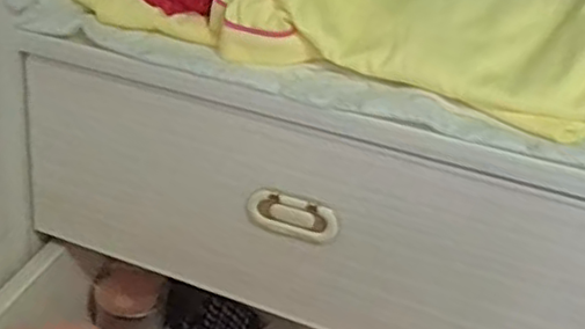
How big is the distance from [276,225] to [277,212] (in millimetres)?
13

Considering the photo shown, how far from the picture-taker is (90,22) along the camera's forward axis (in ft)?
1.83

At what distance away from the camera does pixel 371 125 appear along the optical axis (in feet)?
1.68

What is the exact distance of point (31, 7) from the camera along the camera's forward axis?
55.3 centimetres

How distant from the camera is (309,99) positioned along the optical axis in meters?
0.51

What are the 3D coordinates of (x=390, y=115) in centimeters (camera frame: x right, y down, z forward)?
(6.6, -3.4, 50.5)

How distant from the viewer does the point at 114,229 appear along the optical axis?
0.68 meters

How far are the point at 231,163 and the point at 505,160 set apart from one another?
239 millimetres

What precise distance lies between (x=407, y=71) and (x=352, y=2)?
0.08 m

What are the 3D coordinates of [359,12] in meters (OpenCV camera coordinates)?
(0.051, -0.118, 0.562)

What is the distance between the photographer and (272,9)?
0.54 m

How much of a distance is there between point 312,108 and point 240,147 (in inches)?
5.20

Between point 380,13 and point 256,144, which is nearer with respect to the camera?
point 380,13

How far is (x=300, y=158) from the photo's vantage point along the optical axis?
0.61 metres

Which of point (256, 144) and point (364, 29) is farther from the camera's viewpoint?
point (256, 144)

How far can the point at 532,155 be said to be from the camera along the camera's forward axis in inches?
19.23

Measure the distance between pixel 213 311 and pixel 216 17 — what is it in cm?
38.4

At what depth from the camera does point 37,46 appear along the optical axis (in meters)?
0.58

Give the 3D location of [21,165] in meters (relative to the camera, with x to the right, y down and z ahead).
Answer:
(-0.242, 0.001, 0.634)

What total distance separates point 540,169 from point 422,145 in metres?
0.07
